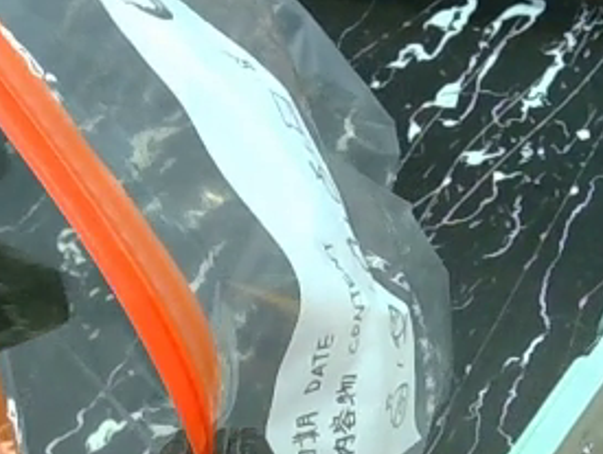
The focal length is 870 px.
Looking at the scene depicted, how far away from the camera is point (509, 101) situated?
0.496 meters

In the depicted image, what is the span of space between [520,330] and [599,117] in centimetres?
13.2

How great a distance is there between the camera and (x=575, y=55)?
50.2 cm

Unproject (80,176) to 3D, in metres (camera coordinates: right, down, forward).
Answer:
(-0.031, -0.007, 0.121)

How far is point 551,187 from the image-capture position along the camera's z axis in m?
0.457

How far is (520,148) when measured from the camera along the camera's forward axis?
1.562 ft

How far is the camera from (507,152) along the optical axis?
0.476m

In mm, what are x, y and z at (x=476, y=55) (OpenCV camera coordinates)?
(101, -97, 521)

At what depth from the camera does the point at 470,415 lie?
0.396m

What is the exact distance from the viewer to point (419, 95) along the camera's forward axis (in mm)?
515

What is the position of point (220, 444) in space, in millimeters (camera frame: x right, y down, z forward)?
(-12, 32, 125)

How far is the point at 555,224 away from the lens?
17.44 inches

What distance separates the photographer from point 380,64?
1.762 feet
